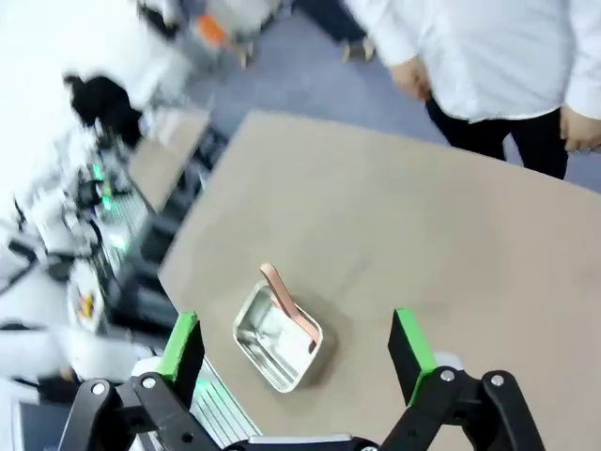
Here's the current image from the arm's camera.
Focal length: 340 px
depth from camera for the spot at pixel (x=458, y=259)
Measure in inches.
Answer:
17.6
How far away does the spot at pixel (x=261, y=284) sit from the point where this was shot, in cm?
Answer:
61.3
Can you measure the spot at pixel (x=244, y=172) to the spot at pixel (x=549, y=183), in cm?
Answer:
72.7
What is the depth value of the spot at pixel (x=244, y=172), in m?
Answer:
0.904
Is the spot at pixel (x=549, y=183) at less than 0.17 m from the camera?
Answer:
nope
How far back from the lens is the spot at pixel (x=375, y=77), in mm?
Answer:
2075
